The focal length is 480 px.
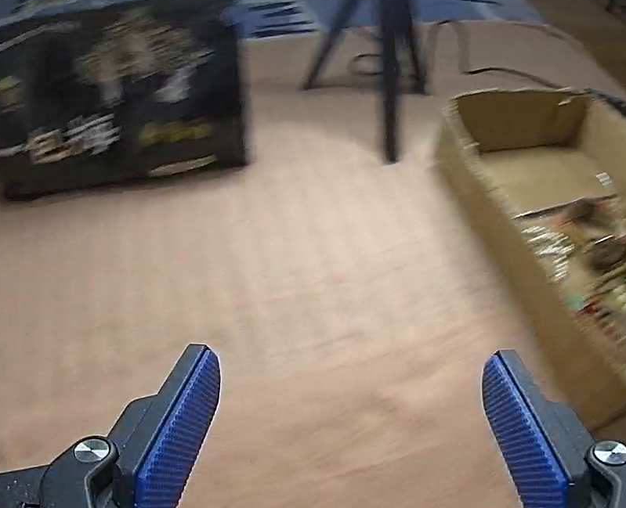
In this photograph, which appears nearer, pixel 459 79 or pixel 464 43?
pixel 459 79

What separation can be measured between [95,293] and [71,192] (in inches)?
4.28

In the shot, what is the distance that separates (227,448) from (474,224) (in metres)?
0.23

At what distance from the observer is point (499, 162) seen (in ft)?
1.28

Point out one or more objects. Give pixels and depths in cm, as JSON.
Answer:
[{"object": "black tripod", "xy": [385, 66], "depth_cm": 36.9}, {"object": "shallow cardboard box", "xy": [472, 175], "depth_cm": 31.5}, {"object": "black snack bag", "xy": [103, 99], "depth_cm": 32.2}]

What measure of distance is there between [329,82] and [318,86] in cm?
1.4

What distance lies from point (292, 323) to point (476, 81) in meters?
0.36

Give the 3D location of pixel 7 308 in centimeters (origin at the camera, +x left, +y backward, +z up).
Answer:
(21.9, -29.4, -4.1)

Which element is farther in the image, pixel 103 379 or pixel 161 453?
pixel 103 379

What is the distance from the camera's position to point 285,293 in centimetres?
31.2

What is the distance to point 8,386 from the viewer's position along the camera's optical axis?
0.850ft

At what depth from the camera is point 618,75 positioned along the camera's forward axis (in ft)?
3.94

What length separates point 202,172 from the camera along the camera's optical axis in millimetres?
383

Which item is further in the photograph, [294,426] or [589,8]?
[589,8]

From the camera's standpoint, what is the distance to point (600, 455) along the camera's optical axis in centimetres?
7.0

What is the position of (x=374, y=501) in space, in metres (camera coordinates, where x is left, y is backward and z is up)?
(-0.030, -0.230, -0.131)

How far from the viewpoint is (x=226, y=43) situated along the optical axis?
1.034ft

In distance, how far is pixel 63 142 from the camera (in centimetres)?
33.3
